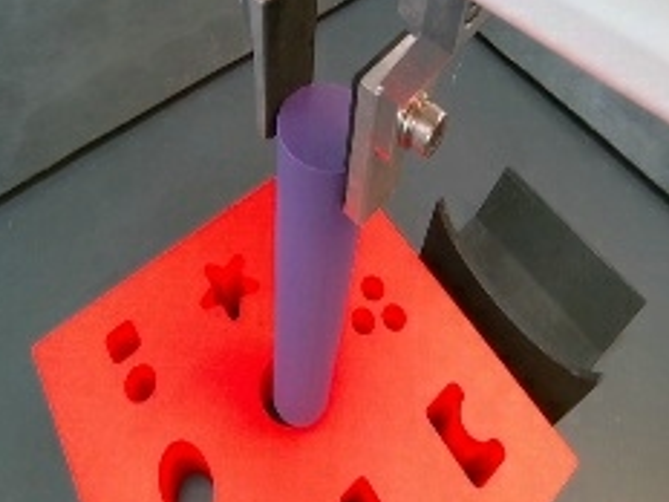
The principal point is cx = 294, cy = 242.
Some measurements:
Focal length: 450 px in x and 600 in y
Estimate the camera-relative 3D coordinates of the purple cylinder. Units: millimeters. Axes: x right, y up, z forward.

7, 1, 154

